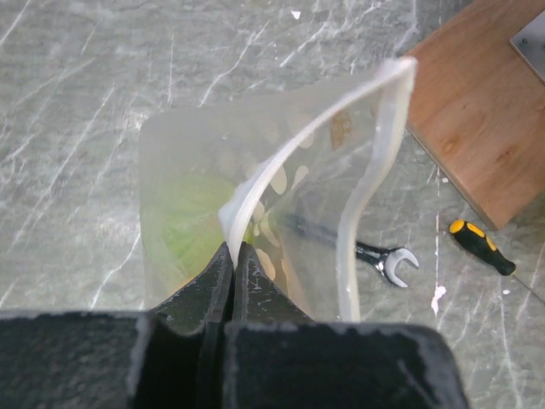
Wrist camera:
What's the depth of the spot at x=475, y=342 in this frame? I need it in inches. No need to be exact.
Roughly 16 inches from the viewpoint.
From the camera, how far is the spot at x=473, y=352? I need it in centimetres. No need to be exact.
41 centimetres from the camera.
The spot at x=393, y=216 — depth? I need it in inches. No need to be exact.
16 inches, roughly.
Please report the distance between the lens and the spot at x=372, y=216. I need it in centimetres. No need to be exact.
The camera is 41 centimetres from the spot at x=372, y=216.
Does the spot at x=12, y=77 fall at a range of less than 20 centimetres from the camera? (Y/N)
N
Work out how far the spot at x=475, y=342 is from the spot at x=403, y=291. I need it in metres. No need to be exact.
That's roughly 0.10 metres.
